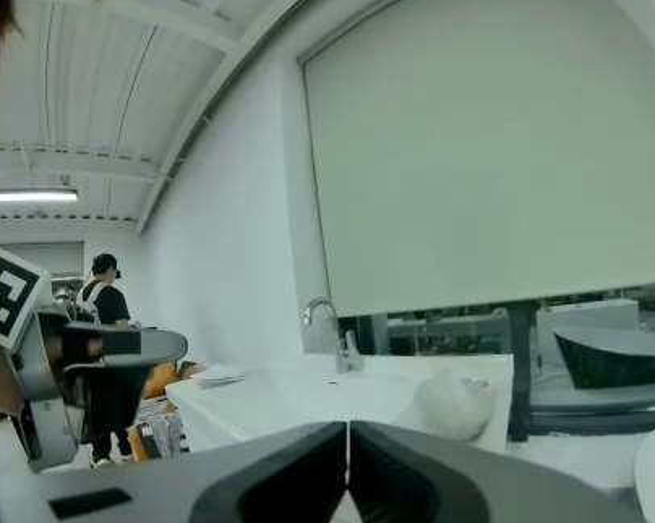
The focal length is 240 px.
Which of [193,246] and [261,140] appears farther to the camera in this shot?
[193,246]

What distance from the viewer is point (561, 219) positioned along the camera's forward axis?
535 millimetres

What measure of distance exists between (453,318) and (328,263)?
830mm

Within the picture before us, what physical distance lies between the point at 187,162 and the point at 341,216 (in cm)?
202.0

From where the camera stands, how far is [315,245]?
1172mm

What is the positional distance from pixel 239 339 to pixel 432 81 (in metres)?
1.60

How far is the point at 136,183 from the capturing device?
2.85m

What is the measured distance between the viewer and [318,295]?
1116mm

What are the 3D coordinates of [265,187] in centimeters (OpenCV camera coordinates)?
(-31.9, -38.3, 123.3)

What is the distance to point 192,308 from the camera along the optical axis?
6.405ft

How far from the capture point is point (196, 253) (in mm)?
1873

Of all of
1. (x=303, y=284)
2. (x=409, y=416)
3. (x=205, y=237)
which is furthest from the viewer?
(x=205, y=237)

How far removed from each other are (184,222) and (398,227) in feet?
6.79

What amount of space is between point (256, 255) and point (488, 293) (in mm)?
1054

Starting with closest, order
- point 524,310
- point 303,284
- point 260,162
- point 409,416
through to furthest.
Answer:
point 409,416, point 524,310, point 303,284, point 260,162

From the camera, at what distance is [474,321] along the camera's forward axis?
4.017 feet

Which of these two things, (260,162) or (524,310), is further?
(260,162)

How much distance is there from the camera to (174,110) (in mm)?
1931

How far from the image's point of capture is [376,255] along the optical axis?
97.1 centimetres

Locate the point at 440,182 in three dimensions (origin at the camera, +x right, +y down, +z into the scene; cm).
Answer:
(39.2, -29.0, 80.4)

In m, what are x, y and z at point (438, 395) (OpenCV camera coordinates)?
(0.195, 0.234, 0.361)

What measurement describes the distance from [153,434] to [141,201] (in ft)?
11.95

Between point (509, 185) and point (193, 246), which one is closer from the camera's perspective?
point (509, 185)
